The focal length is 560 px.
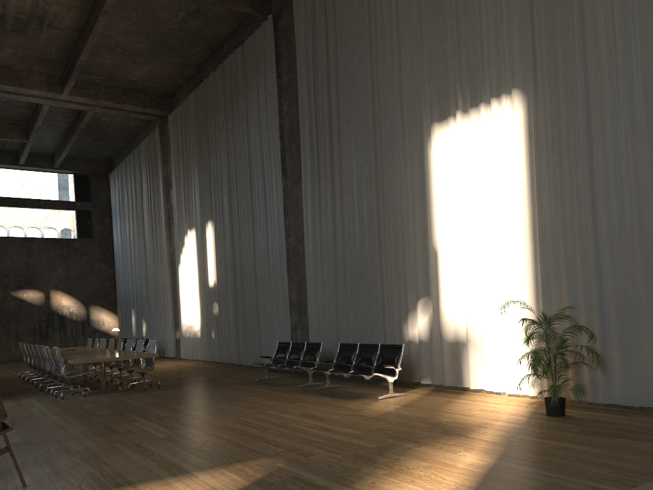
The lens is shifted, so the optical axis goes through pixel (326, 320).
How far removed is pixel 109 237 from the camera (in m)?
27.7

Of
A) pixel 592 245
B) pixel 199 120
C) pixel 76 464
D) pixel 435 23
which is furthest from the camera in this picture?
pixel 199 120

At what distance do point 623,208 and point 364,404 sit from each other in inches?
170

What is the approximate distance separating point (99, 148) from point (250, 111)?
44.9 ft

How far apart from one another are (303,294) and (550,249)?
6678 mm

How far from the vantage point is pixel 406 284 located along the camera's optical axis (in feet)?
32.7

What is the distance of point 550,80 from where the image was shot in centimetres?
753

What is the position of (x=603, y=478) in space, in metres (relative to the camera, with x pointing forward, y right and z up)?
(4.36, 2.16, -1.22)

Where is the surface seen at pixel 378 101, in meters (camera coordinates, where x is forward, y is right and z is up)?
(10.41, 0.97, 4.07)

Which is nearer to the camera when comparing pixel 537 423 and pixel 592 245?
pixel 537 423

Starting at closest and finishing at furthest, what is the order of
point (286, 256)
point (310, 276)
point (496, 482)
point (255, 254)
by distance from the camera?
1. point (496, 482)
2. point (310, 276)
3. point (286, 256)
4. point (255, 254)

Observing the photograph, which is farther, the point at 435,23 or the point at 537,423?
the point at 435,23

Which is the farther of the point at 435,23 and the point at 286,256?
the point at 286,256

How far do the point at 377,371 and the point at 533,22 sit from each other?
560cm

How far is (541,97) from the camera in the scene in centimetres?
767

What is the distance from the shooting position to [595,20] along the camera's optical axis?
6.94 meters

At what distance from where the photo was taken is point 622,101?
6.76 meters

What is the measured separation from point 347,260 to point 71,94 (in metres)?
12.4

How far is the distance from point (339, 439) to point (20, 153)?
2419 centimetres

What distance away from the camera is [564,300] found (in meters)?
7.51

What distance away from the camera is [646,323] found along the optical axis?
6642 millimetres

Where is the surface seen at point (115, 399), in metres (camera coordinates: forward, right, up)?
(10.51, -3.95, -1.47)

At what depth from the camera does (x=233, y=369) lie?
1550 centimetres
